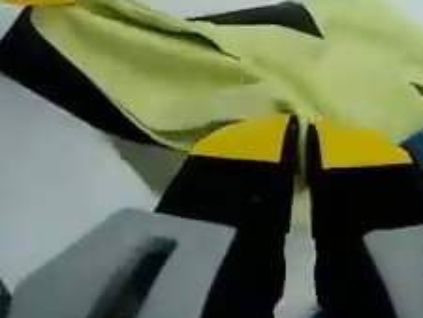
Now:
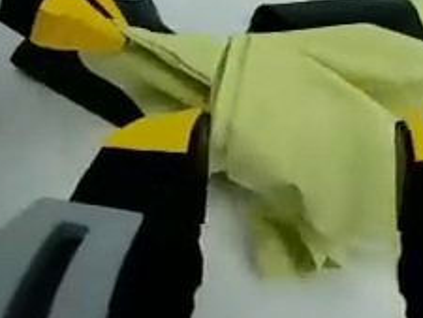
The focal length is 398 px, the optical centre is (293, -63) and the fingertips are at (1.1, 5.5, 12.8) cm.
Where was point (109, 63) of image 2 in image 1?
[59, 24]
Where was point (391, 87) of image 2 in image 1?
[290, 77]
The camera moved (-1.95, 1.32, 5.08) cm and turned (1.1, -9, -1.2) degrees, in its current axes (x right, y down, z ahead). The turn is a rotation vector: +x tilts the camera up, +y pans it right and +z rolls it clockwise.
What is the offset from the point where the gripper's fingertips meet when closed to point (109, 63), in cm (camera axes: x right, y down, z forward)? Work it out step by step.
Match in image 1: (59, 24)
Lens distortion: too large to triangulate
Depth by eye ≈ 18.4 cm
Right of the camera ≈ -9.6 cm
Down from the camera ≈ 6.5 cm
Offset = (right, down, depth) − fingertips = (-9.6, 6.5, 18.4) − (1.1, 5.5, 12.8) = (-10.7, 1.0, 5.6) cm
Is that point where the fingertips would close? no
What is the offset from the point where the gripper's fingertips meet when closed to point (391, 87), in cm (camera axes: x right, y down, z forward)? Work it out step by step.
Match in image 1: (290, 77)
Lens distortion: too large to triangulate
Depth by eye ≈ 18.1 cm
Right of the camera ≈ 4.8 cm
Down from the camera ≈ 7.3 cm
Offset = (right, down, depth) − fingertips = (4.8, 7.3, 18.1) − (1.1, 5.5, 12.8) = (3.7, 1.8, 5.3) cm
Is that point where the fingertips would close? no
